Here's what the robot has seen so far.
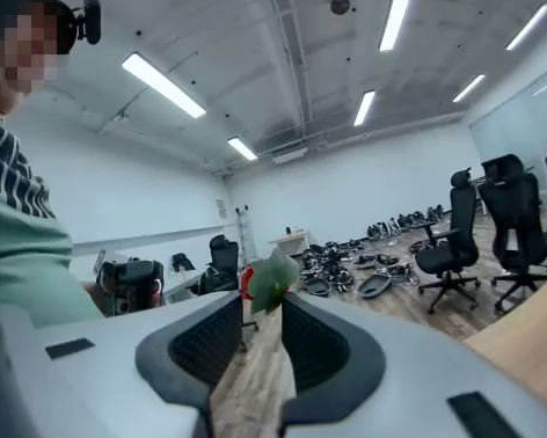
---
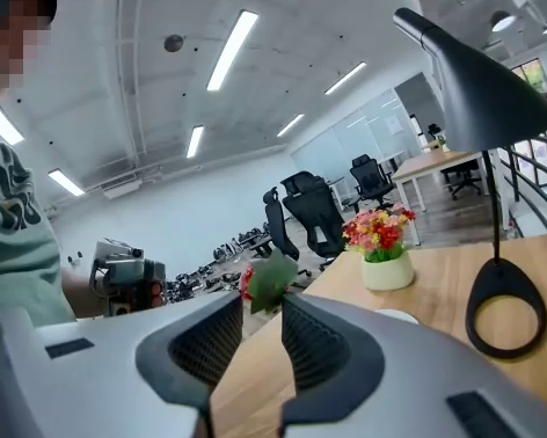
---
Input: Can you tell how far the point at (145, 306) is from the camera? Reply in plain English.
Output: 0.22 m or so.
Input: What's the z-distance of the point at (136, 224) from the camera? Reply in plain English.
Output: The depth is 3.83 m.
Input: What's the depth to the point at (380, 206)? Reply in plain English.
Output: About 2.72 m.
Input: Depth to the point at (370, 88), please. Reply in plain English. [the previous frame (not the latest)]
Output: Somewhere near 3.26 m.
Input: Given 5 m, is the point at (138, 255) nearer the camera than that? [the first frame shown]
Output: yes
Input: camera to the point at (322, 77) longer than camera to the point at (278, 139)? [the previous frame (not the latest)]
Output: no
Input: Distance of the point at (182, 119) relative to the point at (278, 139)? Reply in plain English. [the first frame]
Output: Looks like 2.65 m.
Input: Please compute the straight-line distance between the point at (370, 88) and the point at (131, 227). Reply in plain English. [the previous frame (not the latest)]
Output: I'd say 5.63 m.
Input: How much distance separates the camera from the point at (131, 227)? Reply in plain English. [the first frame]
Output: Around 2.16 m.
